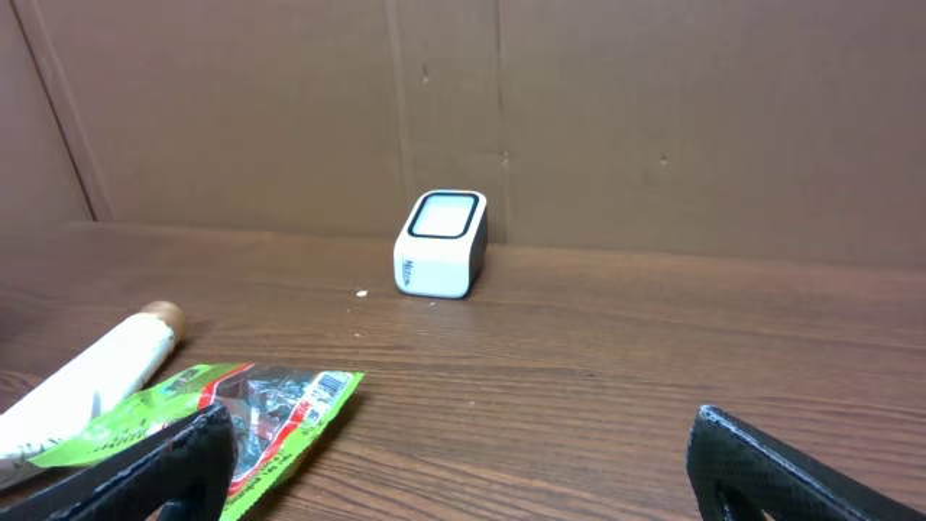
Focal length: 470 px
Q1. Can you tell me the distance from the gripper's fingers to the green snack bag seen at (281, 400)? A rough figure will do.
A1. About 12in from the green snack bag seen at (281, 400).

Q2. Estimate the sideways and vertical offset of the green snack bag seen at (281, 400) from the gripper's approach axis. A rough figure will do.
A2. The in-plane displacement from the gripper axis to the green snack bag seen at (281, 400) amounts to 5in to the left and 7in down.

